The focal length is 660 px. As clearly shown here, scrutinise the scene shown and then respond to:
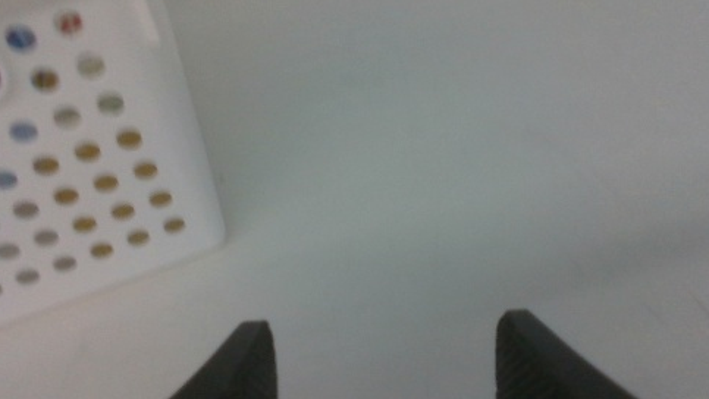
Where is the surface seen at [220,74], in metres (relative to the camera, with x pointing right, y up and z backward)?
(-0.088, 0.083, -0.441)

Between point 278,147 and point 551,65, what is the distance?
0.162 m

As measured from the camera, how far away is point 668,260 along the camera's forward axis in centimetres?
26.3

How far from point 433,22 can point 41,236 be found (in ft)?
0.906

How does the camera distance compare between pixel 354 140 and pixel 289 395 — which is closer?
pixel 289 395

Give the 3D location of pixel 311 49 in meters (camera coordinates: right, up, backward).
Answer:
(-0.028, 0.100, -0.443)

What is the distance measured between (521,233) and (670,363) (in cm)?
8.0

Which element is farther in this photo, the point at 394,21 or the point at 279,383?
the point at 394,21

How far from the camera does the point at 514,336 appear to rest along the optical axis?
0.104 m

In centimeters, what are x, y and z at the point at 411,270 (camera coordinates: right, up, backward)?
(2.5, -3.1, -28.5)

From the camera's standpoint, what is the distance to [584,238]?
0.280m

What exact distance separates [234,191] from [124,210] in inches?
3.05

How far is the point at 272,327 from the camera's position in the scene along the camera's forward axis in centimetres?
27.7

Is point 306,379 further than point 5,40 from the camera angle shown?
Yes

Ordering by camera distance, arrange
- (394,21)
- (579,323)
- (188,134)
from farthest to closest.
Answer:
(394,21), (188,134), (579,323)

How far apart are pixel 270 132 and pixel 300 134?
1.8 centimetres

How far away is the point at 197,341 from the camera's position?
0.916 feet

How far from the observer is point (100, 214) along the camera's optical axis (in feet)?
0.904

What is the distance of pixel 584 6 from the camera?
0.417 metres

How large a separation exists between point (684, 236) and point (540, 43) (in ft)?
0.553

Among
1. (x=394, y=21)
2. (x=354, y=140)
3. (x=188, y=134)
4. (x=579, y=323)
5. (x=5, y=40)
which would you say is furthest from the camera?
(x=394, y=21)

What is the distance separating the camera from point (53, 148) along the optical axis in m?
0.248

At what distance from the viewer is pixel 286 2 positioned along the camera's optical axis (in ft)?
1.647
